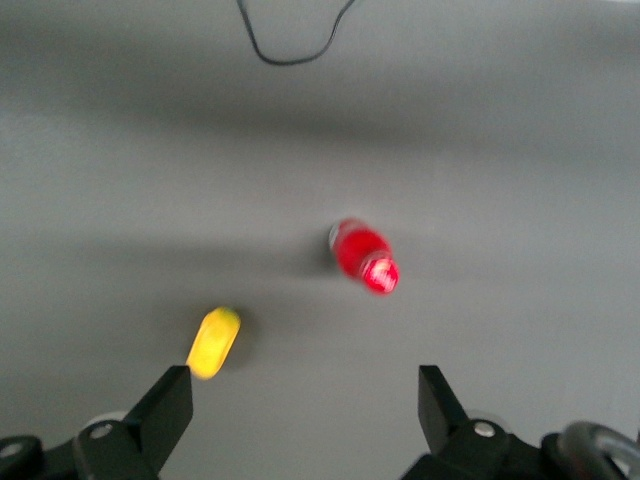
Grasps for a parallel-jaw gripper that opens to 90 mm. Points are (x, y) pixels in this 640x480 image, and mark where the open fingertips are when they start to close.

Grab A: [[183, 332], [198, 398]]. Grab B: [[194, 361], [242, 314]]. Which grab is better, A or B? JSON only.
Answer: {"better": "B", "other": "slips"}

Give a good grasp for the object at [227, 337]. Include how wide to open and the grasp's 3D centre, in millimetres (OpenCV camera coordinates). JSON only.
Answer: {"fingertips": [[191, 328], [239, 347]], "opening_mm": 61, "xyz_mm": [-130, 116, 458]}

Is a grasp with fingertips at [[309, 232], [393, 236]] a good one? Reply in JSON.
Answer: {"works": false, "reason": "slips"}

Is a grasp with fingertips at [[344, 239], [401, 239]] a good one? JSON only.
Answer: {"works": false, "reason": "slips"}

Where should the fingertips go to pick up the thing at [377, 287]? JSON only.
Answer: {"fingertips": [[345, 285], [391, 240]]}

